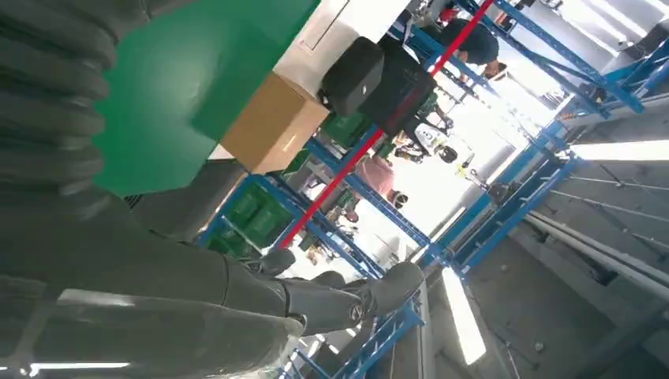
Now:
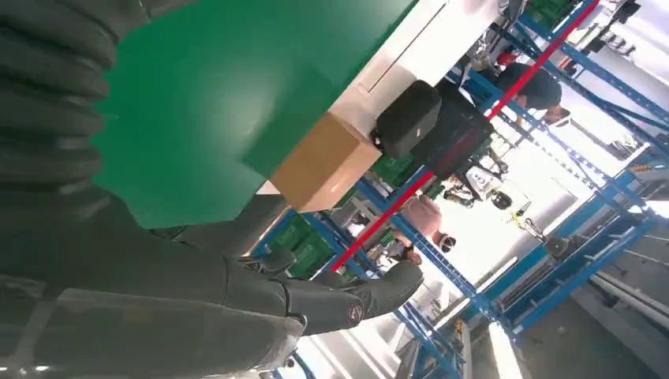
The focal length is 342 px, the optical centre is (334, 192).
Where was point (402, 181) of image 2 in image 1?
[354, 141]
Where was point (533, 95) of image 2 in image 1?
[473, 51]
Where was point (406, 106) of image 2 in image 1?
[351, 64]
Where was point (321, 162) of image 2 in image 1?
[271, 122]
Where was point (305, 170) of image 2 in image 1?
[256, 131]
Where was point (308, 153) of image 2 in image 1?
[257, 114]
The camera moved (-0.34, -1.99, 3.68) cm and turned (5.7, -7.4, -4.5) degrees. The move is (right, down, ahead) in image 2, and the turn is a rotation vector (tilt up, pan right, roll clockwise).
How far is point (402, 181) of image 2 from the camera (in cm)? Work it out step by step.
In image 1: (354, 141)
Lens distortion: small
Without the rotation = (354, 141) rotated by (-5.7, 7.4, 4.5) degrees = (401, 178)
Disparity in y = 178 - 181 = -3 px, too small to triangulate
Depth ≈ 258.2 cm
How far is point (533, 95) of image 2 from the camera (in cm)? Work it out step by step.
In image 1: (473, 51)
Lens distortion: small
Without the rotation = (473, 51) rotated by (-5.7, 7.4, 4.5) degrees = (532, 95)
Disparity in x = 532 - 533 = -1 px, too small to triangulate
Depth ≈ 297.1 cm
